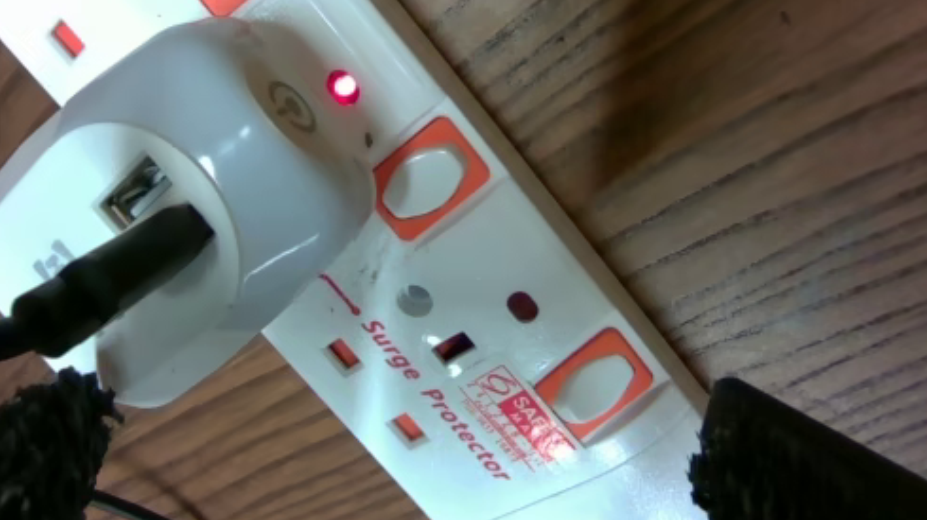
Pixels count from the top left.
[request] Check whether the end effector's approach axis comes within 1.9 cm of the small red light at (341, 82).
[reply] no
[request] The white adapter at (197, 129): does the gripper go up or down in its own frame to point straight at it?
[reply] up
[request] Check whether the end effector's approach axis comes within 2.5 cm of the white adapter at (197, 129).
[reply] no
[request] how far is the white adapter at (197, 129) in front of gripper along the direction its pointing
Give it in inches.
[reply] 0.4 in
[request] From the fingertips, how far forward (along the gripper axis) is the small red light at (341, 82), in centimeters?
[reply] 4.0 cm
